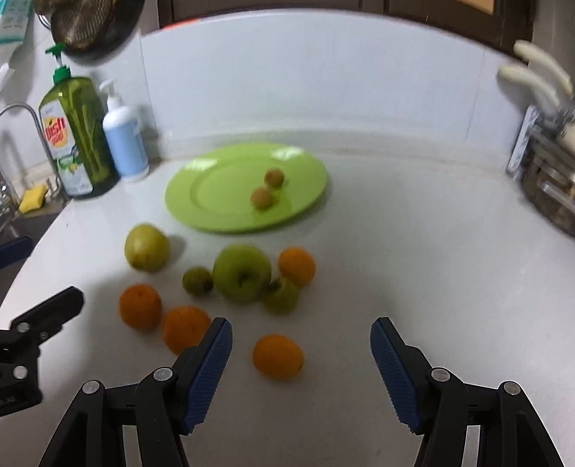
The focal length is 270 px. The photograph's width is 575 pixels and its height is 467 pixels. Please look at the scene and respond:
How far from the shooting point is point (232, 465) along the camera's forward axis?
4.88 inches

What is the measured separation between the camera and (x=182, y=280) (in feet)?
0.74

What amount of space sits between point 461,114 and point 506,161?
15.7 cm

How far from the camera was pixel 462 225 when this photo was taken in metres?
0.30

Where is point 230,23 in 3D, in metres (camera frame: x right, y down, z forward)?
(-0.092, -0.323, 0.310)

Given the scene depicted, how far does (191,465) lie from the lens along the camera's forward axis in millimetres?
122

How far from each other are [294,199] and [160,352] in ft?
0.72

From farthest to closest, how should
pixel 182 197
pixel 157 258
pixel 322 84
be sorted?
pixel 322 84
pixel 182 197
pixel 157 258

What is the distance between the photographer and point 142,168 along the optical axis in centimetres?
40.0

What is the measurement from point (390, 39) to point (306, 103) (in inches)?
7.12

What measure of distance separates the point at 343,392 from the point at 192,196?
293mm

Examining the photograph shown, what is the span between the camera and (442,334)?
191 millimetres

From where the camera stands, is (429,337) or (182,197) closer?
(429,337)

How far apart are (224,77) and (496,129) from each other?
0.52m

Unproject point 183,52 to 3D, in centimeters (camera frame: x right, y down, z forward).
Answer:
(-17.1, -29.7, 33.7)

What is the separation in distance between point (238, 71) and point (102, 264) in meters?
0.34

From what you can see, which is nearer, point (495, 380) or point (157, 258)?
point (495, 380)

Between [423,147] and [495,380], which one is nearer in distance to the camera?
[495,380]

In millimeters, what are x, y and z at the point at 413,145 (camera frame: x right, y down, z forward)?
(220, -160, 419)

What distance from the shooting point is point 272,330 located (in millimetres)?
206

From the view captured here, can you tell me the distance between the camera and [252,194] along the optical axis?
30.9 cm

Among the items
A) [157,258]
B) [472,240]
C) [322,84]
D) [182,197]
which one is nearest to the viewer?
[157,258]

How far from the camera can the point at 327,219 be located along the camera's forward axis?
0.31 m
